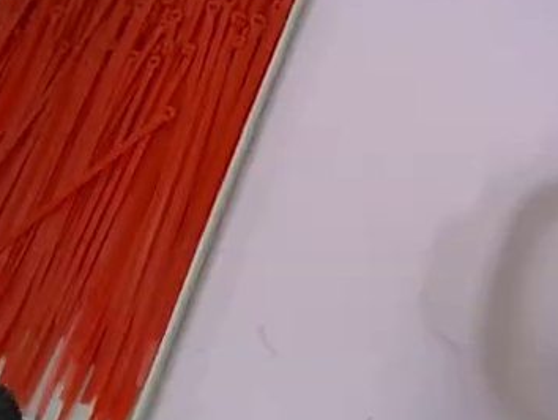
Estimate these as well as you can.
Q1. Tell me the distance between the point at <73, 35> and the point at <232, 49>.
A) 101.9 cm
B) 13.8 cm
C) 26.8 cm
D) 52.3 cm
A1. B

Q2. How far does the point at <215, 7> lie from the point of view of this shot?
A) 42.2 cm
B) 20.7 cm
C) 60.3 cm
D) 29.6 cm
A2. A

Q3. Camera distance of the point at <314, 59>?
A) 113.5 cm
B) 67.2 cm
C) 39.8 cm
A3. C

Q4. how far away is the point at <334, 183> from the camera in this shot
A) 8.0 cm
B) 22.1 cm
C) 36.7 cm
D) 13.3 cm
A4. C

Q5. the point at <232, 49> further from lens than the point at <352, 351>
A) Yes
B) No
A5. A

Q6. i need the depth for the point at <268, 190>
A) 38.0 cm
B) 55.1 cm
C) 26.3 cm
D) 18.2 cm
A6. A

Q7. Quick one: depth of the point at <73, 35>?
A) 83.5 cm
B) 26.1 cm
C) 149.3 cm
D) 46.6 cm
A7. D

